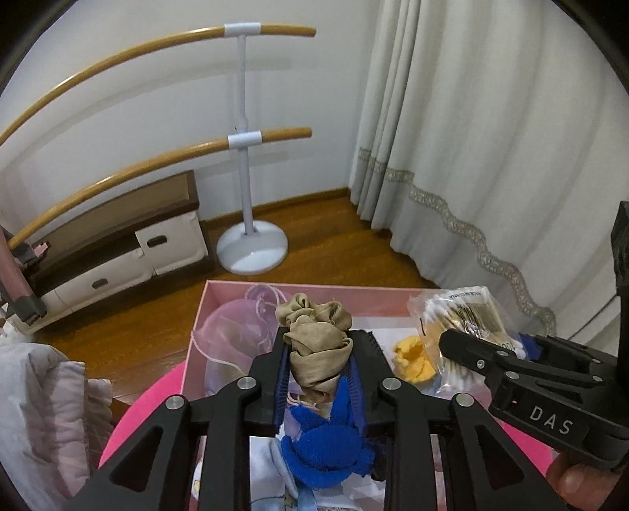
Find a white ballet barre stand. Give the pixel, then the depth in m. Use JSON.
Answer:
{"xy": [252, 243], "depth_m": 1.220}

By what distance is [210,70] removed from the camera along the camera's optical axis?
2.191ft

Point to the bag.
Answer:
(460, 318)

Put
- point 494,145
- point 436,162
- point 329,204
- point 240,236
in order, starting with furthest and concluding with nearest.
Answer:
point 329,204
point 240,236
point 436,162
point 494,145

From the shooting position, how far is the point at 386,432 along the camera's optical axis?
6.7 centimetres

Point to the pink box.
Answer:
[236,286]

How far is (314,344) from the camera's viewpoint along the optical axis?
105mm

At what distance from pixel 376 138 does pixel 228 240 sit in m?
0.959

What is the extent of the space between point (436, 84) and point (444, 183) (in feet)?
1.503

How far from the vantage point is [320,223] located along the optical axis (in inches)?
56.56

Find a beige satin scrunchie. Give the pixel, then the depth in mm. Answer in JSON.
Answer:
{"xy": [317, 342], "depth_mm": 105}

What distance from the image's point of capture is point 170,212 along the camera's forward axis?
0.824 metres

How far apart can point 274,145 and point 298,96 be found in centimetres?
28.8

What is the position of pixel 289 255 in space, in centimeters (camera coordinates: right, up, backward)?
(-13.4, 8.4, -125.7)

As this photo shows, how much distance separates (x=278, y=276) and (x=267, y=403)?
43.81 inches

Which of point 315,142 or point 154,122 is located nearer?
point 154,122

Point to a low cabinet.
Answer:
(118, 243)

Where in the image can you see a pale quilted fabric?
(43,413)

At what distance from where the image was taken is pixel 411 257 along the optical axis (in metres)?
1.317

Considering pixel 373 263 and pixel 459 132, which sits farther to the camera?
pixel 373 263

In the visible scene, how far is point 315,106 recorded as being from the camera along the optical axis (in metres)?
1.050

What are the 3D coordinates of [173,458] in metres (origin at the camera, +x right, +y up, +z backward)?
(-0.038, -0.050, -0.044)

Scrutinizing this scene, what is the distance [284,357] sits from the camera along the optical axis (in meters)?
0.101
